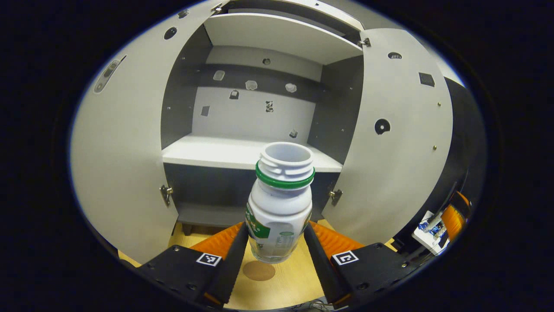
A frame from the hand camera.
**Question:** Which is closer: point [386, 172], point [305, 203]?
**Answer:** Point [305, 203] is nearer the lens.

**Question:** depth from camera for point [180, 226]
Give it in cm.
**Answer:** Somewhere near 34.9 centimeters.

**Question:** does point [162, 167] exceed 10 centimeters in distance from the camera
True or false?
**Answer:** true

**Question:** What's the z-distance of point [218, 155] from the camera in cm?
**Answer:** Maybe 29.1 centimeters.

